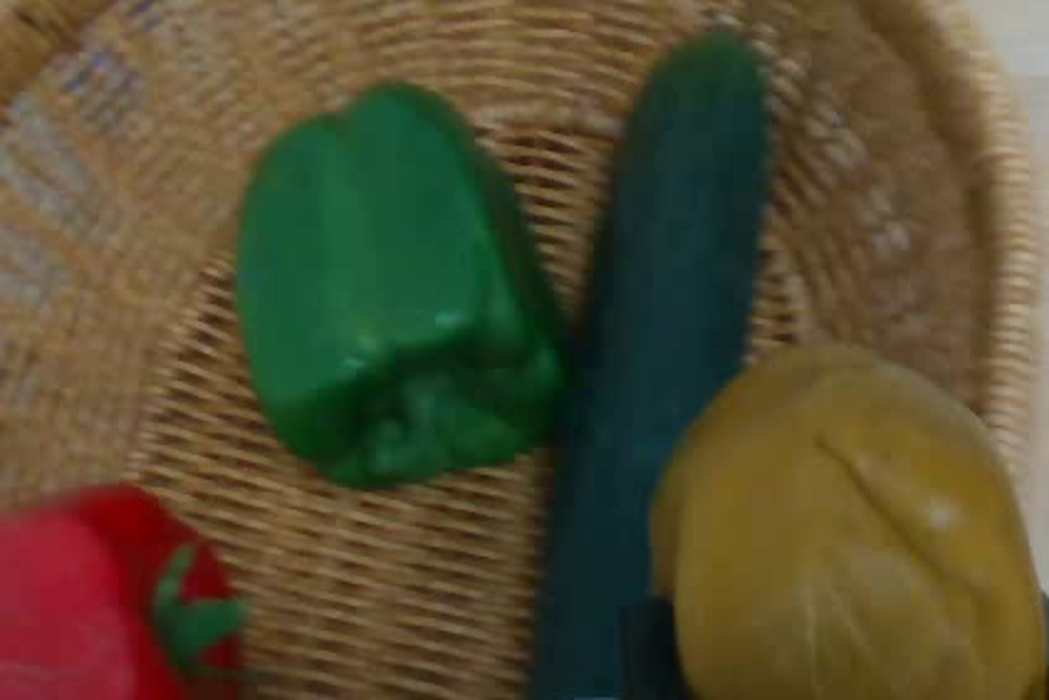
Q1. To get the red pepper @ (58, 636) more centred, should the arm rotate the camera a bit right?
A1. No.

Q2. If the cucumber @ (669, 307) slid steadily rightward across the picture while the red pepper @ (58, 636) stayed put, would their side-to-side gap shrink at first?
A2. No.

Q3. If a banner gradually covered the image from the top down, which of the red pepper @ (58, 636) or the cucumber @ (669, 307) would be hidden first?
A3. The cucumber.

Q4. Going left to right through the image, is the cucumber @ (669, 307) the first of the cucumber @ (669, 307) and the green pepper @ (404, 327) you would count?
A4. No.

